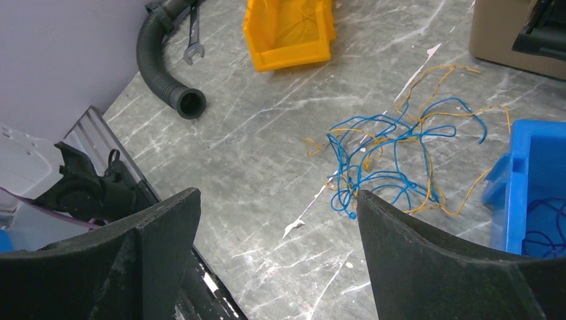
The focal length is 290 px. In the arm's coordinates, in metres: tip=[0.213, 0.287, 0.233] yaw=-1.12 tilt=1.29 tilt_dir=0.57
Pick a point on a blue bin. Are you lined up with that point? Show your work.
Blue bin: at (523, 196)
Spot straight below the gripper: (359, 242)
Error right in the image ≈ 0.136 m
Error up in the image ≈ 0.012 m
Image right, in the arm's axes = (cos(yaw), sin(yaw)) = (cos(-1.12), sin(-1.12)) = (0.436, -0.900)
Image up, in the arm's axes = (-sin(yaw), cos(yaw)) = (0.900, 0.436)
Move = error right × image right + error up × image up = 0.136 × (0.436, -0.900) + 0.012 × (0.900, 0.436) = (0.070, -0.117) m
Target = tip + move = (0.213, 0.287) + (0.070, -0.117) = (0.283, 0.170) m
Distance to move = √(0.070² + (-0.117)²) = 0.136 m
Lined up (within 0.02 m)? 0.136 ≥ 0.02, so no
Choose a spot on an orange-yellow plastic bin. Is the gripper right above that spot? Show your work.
Orange-yellow plastic bin: at (290, 33)
Spot straight below the gripper: (359, 242)
Error right in the image ≈ -0.080 m
Error up in the image ≈ 0.343 m
Image right, in the arm's axes = (cos(yaw), sin(yaw)) = (cos(-1.12), sin(-1.12)) = (0.436, -0.900)
Image up, in the arm's axes = (-sin(yaw), cos(yaw)) = (0.900, 0.436)
Move = error right × image right + error up × image up = -0.080 × (0.436, -0.900) + 0.343 × (0.900, 0.436) = (0.274, 0.222) m
Target = tip + move = (0.213, 0.287) + (0.274, 0.222) = (0.487, 0.509) m
Distance to move = √(0.274² + 0.222²) = 0.353 m
Lined up (within 0.02 m)? 0.353 ≥ 0.02, so no
